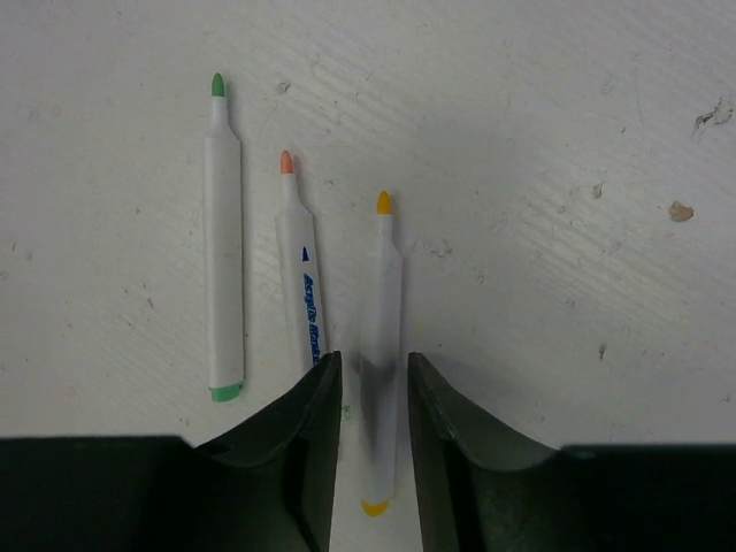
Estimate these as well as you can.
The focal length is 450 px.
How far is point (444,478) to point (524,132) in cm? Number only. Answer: 10.7
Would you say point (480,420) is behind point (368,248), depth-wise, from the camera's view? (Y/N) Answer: N
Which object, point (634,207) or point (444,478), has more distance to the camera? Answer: point (634,207)
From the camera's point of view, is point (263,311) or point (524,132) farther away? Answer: point (263,311)
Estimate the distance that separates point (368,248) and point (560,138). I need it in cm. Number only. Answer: 6.8
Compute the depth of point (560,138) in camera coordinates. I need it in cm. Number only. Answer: 13.3
